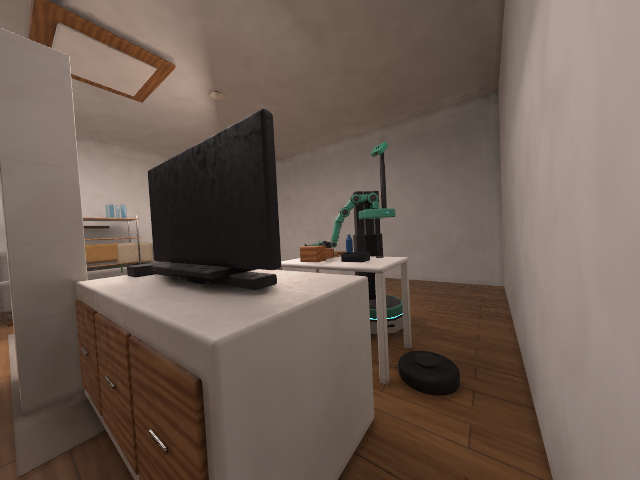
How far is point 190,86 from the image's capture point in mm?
2990

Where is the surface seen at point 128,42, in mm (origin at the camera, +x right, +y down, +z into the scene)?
(-1829, -1886, 2214)

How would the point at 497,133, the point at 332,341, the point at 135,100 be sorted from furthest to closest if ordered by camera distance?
the point at 497,133
the point at 135,100
the point at 332,341

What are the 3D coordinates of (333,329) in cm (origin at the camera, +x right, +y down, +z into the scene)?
(5.1, 33.8, 87.7)

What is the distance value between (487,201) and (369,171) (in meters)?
2.08

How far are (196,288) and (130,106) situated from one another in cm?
383.2

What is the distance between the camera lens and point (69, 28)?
6.575 feet

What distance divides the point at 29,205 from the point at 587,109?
92.84 inches

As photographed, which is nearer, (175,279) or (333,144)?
(175,279)

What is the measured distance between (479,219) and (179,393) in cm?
423.4

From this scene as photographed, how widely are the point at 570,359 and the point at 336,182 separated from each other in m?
4.79

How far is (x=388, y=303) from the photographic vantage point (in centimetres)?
218.2

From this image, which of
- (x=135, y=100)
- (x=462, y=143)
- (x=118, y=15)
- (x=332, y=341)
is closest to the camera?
(x=332, y=341)

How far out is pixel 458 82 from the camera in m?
3.20

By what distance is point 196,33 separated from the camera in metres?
2.23

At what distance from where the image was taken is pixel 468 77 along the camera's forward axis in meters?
3.10

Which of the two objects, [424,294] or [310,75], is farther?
[424,294]

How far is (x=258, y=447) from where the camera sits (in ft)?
1.92

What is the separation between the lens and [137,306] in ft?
2.67

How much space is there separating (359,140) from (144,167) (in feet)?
15.32

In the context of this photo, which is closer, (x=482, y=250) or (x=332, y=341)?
(x=332, y=341)

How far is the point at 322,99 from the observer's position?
343.4 cm

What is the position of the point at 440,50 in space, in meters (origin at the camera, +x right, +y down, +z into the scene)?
(1.352, -2.126, 2.600)
